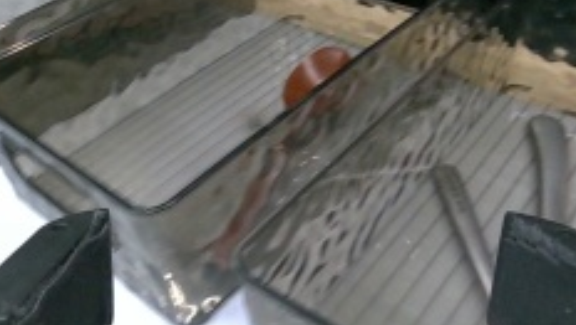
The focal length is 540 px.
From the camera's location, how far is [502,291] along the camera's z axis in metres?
0.097

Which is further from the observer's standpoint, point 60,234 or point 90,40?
point 90,40

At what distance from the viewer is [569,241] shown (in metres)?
0.086

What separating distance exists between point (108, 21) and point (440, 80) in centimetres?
18.7

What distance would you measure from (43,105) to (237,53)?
0.505 ft

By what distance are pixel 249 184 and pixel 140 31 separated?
0.540 ft

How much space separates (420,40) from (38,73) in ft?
0.667

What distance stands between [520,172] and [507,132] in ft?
0.109

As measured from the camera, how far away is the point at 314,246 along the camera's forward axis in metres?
0.209

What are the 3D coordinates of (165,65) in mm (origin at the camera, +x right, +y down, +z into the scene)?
(-82, -64, 359)

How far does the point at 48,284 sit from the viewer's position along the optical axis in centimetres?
6.6

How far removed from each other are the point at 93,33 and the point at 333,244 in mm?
187

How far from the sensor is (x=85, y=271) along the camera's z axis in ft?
0.254

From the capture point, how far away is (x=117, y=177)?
12.02 inches

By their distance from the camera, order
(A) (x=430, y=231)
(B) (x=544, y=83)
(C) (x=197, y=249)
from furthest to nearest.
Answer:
(B) (x=544, y=83) → (A) (x=430, y=231) → (C) (x=197, y=249)

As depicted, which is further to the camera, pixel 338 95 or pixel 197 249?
pixel 338 95

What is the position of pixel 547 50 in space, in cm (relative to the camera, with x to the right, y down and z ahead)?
(14.9, -6.4, 32.8)

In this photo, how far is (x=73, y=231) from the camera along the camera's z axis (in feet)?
0.266

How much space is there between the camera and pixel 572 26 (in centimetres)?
31.5

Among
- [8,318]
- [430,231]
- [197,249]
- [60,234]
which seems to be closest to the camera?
[8,318]

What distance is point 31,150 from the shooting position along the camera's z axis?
0.723 feet

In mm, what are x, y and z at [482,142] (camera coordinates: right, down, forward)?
(108, -11, 311)

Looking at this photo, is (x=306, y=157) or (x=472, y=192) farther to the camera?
(x=472, y=192)
